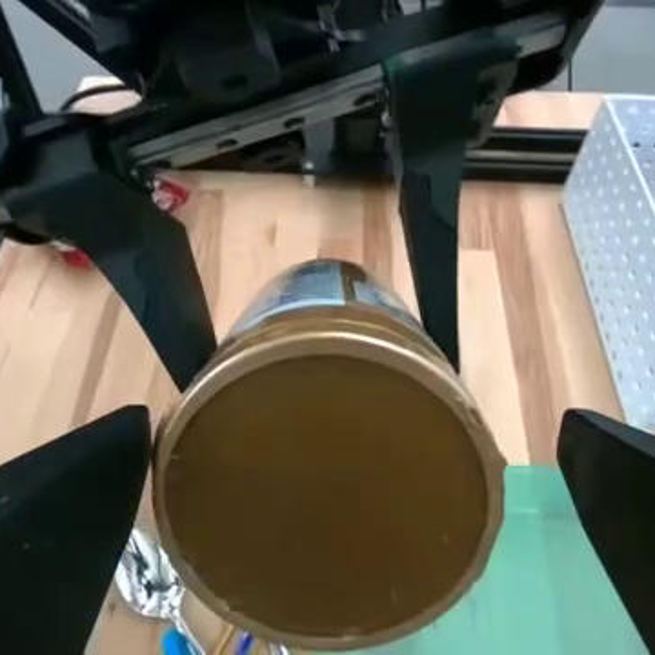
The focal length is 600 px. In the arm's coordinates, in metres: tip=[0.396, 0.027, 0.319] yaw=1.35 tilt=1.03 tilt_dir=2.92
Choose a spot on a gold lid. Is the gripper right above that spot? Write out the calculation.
Gold lid: at (330, 483)
Spot straight below the gripper: (361, 432)
Offset right in the image: about -0.006 m
Offset up in the image: about -0.011 m
Image right, in the arm's axes = (cos(yaw), sin(yaw)) = (cos(1.35), sin(1.35)) = (0.219, 0.976)
Image up, in the arm's axes = (-sin(yaw), cos(yaw)) = (-0.976, 0.219)
Move = offset right * image right + offset up * image up = -0.006 * (0.219, 0.976) + (-0.011) * (-0.976, 0.219) = (0.009, -0.008) m
New position = tip + move = (0.396, 0.027) + (0.009, -0.008) = (0.405, 0.019) m
Distance to move = sqrt(0.009^2 + (-0.008)^2) = 0.012 m
Lined up (within 0.02 m)? 0.012 < 0.02, so yes
